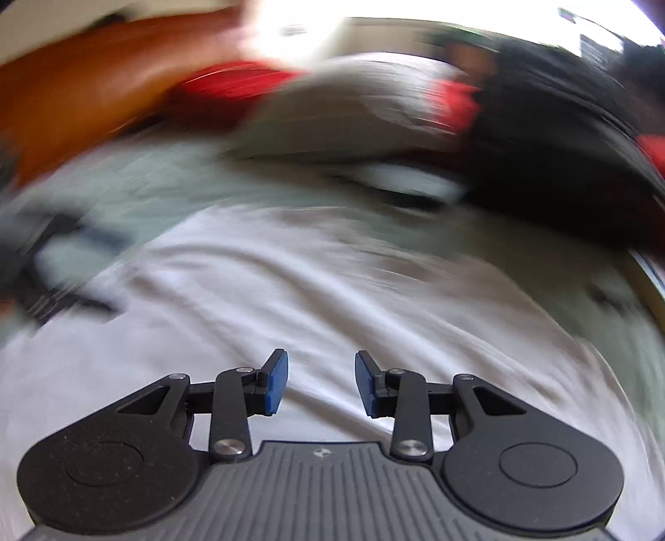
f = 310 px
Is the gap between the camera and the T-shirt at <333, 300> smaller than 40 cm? yes
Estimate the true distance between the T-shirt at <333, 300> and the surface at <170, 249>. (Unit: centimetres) 18.7 cm
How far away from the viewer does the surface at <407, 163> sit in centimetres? 50.6 cm
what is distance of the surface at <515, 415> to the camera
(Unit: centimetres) 6.2 cm
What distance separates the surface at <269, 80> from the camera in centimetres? 83.4 cm
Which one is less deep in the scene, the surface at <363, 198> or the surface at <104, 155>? the surface at <363, 198>
